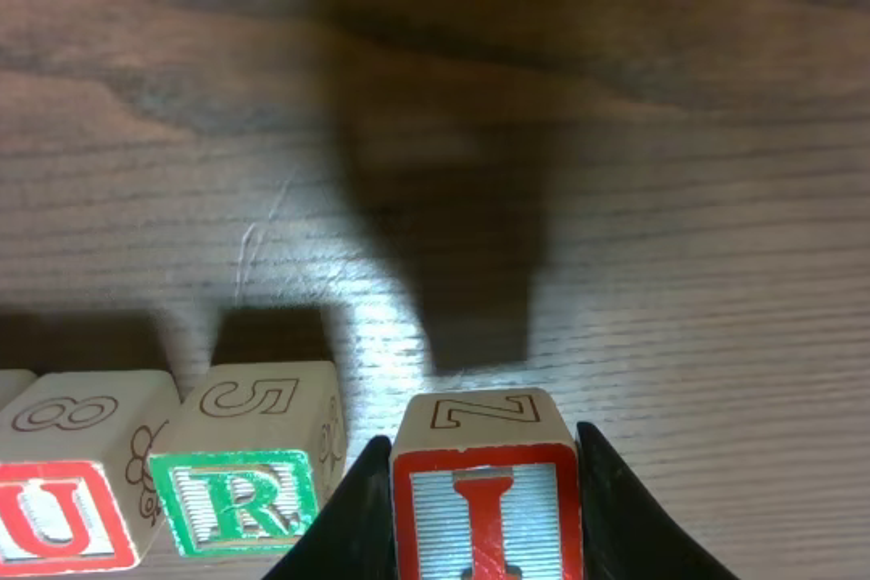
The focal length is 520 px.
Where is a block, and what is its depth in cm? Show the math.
Pixel: (247, 458)
Endpoints: (151, 463), (343, 455)
Span in pixels = sqrt((343 - 151)**2 + (463 - 455)**2) = 192 px
Real span ~ 3.9 cm
Distance from the camera = focal length * real span / span in pixels = 520 * 3.9 / 192 = 10.6 cm
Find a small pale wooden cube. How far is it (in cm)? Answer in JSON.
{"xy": [58, 492], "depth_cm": 9.8}
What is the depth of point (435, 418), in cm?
9.5
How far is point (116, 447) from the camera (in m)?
0.102
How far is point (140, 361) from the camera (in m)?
0.122
